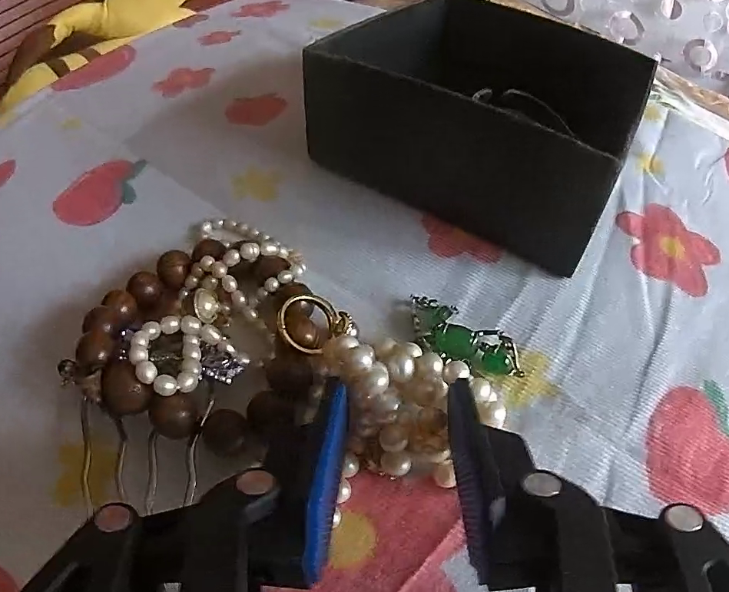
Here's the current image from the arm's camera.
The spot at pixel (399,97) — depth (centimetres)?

Its depth is about 15.7 cm.

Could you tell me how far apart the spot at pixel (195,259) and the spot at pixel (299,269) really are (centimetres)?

approx 3.9 cm

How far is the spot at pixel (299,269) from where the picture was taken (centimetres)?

About 16.0 cm from the camera.

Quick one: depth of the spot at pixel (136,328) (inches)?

The camera is 5.7 in from the spot at pixel (136,328).

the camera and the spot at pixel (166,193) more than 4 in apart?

yep

